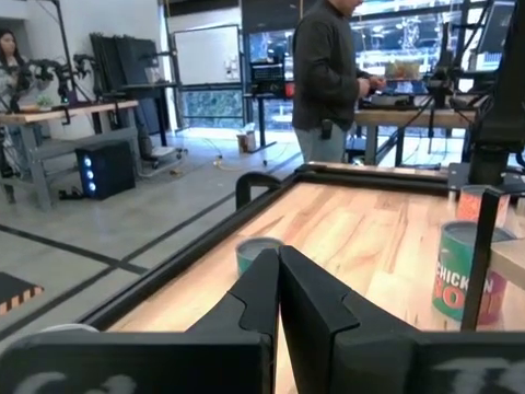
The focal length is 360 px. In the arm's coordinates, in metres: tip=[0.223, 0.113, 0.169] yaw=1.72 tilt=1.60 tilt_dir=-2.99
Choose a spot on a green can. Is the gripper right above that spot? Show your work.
Green can: pixel (454, 264)
Going straight down, the gripper lands: below the image
Offset right in the image: about 0.189 m
Offset up in the image: about 0.211 m
Image right, in the arm's axes = (cos(yaw), sin(yaw)) = (cos(1.72), sin(1.72)) = (-0.149, 0.989)
Image up, in the arm's axes = (-sin(yaw), cos(yaw)) = (-0.989, -0.149)
Move = offset right * image right + offset up * image up = 0.189 * (-0.149, 0.989) + 0.211 * (-0.989, -0.149) = (-0.237, 0.155) m
New position = tip + move = (0.223, 0.113) + (-0.237, 0.155) = (-0.014, 0.268) m
Length of the move = sqrt((-0.237)^2 + 0.155^2) = 0.283 m
Lined up (within 0.02 m)? 0.283 >= 0.02, so no
